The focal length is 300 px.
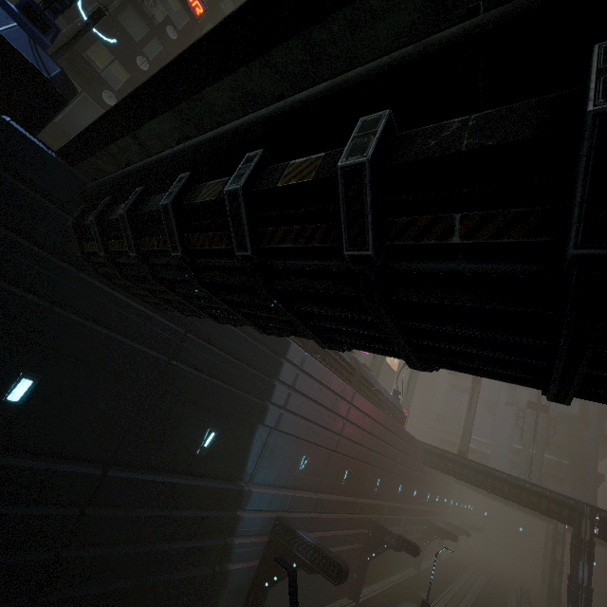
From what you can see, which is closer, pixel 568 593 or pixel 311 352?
pixel 311 352

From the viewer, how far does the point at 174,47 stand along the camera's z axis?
17797mm

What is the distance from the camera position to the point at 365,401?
64.9ft

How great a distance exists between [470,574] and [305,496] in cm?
4462

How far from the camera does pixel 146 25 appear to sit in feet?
54.4

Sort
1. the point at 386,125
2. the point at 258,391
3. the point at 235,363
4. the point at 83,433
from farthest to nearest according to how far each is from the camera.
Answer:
1. the point at 258,391
2. the point at 235,363
3. the point at 83,433
4. the point at 386,125

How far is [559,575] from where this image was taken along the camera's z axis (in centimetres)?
3597

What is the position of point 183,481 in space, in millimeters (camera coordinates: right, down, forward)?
(-3888, 5763, 9836)

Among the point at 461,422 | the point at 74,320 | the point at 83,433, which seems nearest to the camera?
the point at 74,320

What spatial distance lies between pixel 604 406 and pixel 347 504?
5180cm

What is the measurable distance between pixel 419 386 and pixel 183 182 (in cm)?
7399

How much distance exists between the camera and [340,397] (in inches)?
691

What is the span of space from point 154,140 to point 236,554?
47.2 ft

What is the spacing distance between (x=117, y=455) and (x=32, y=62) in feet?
31.4

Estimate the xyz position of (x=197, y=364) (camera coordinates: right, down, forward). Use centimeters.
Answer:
(-340, 197, 977)

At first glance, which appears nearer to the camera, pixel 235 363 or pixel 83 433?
pixel 83 433

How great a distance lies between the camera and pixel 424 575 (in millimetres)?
32531

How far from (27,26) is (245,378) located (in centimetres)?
1092

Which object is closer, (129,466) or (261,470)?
(129,466)

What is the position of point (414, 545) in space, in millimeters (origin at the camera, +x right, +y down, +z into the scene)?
(7395, 16081, 20141)

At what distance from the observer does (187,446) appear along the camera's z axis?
32.8 feet

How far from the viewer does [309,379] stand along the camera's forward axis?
14.7 metres

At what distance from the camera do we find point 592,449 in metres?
43.0
